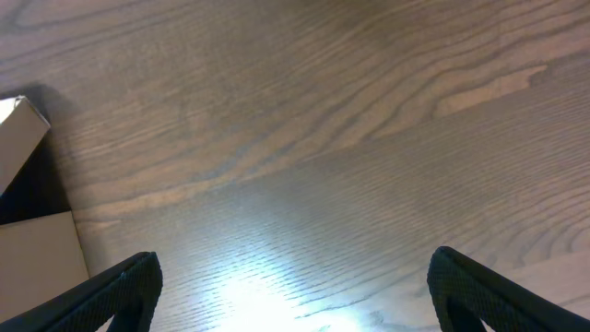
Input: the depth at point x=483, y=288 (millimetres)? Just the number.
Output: 69
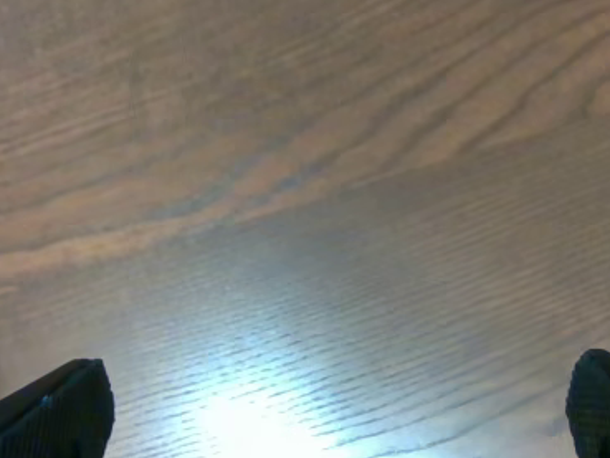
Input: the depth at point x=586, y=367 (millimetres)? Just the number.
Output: 89
